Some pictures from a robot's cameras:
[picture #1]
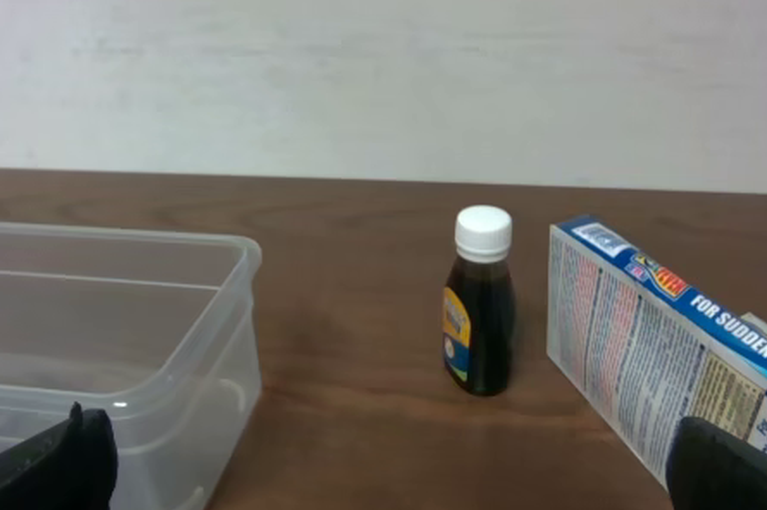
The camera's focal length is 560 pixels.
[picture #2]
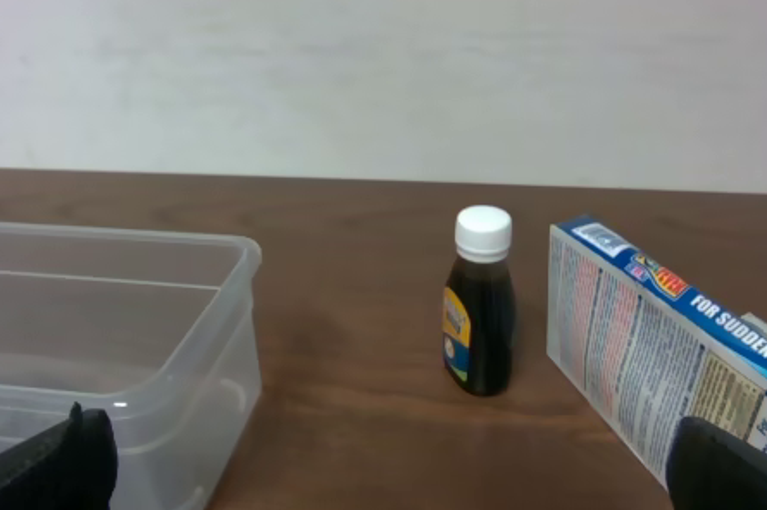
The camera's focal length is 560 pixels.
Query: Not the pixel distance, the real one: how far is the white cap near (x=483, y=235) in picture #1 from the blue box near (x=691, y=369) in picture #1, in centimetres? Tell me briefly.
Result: The distance is about 11.3 cm.
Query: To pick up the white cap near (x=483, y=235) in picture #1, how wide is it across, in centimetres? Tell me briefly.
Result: roughly 2.9 cm
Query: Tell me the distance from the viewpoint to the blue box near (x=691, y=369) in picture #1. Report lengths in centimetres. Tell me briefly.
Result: 23.6 cm from the camera.
